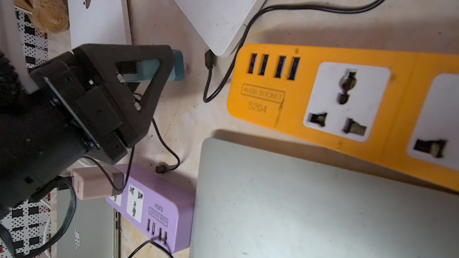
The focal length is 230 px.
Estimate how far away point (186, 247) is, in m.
0.230
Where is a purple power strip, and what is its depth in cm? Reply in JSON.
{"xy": [159, 212], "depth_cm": 22.9}
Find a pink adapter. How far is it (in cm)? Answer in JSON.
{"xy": [96, 183], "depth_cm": 25.1}
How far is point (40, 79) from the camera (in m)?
0.129
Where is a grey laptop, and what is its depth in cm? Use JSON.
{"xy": [354, 251], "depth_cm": 13.1}
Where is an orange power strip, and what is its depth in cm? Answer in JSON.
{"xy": [388, 107], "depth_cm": 10.7}
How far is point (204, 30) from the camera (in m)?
0.212
